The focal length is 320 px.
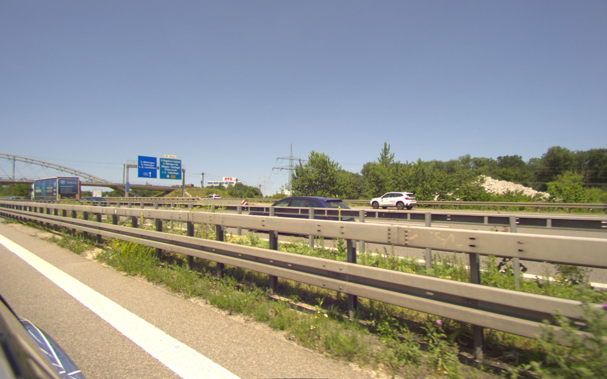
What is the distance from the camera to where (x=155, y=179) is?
2769 inches

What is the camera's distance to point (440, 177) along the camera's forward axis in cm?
3334

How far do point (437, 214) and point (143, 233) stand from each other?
10877mm

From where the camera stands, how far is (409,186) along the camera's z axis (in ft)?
115

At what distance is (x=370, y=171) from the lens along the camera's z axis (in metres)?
39.6

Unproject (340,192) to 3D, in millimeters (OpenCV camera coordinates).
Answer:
(6071, 514, 46128)

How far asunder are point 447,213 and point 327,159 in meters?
42.5

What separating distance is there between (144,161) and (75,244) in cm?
6556

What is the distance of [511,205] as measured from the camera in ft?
83.5

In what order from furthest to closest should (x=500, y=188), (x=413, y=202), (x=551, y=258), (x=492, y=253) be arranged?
(x=500, y=188), (x=413, y=202), (x=492, y=253), (x=551, y=258)

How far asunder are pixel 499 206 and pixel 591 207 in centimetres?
554

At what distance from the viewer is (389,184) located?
37725 millimetres

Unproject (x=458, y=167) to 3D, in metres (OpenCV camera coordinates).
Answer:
(17.05, -2.17, 33.75)

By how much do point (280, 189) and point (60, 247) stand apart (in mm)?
45531

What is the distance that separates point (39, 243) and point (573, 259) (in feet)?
42.1

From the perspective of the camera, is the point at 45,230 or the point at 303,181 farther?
the point at 303,181

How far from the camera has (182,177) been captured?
7499cm

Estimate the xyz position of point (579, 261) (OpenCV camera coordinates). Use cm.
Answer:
(197, 50, 221)

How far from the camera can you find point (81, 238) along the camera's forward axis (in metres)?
10.8

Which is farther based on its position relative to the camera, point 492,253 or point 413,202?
point 413,202

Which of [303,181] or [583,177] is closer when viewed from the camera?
[303,181]

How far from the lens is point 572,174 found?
209 feet

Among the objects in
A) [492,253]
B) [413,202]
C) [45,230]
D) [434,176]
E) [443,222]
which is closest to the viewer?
[492,253]
